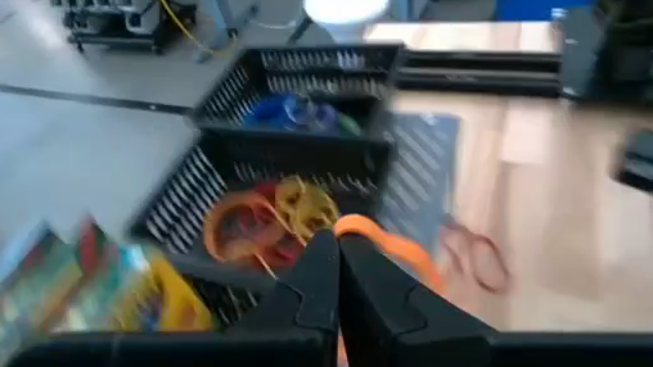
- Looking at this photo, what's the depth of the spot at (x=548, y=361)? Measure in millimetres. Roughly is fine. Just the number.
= 36
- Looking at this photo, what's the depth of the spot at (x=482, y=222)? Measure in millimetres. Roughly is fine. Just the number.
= 433
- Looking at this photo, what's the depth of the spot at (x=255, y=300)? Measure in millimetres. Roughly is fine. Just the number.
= 219
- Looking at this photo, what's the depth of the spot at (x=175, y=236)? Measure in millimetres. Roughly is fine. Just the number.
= 291
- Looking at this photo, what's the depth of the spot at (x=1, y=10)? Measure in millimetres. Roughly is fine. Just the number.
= 3669
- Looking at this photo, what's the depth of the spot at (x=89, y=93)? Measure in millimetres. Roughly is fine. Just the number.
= 2590
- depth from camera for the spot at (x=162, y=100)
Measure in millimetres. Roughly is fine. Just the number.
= 2335
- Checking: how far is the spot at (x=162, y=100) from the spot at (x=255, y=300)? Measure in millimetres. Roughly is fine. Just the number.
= 2365
